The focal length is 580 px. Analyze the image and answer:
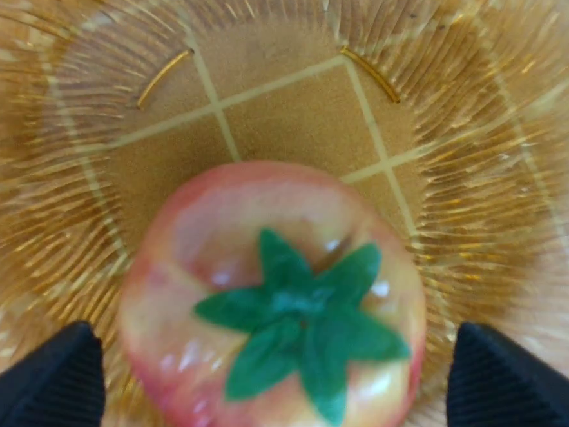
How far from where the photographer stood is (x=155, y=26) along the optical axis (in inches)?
7.33

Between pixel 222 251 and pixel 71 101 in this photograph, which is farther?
pixel 71 101

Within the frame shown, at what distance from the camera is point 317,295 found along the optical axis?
123 mm

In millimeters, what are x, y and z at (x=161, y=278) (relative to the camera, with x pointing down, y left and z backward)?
(15, 28, -130)

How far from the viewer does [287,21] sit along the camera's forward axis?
0.635 feet

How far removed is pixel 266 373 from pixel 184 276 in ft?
0.09

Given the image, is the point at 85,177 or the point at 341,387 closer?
the point at 341,387

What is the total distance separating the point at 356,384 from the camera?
0.12 metres

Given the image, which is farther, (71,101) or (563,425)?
(71,101)

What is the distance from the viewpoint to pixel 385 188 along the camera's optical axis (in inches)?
7.78

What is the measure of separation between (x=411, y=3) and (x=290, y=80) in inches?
1.85

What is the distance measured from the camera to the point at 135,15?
184 millimetres

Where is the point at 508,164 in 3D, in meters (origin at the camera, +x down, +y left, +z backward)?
(-0.016, -0.075, -0.200)

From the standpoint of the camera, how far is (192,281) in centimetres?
12.7

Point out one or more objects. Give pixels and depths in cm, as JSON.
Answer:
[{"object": "radish", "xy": [267, 303], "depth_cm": 12.3}]

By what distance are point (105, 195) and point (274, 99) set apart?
63 mm

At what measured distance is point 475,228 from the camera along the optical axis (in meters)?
0.20

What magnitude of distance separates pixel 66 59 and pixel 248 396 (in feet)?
0.40
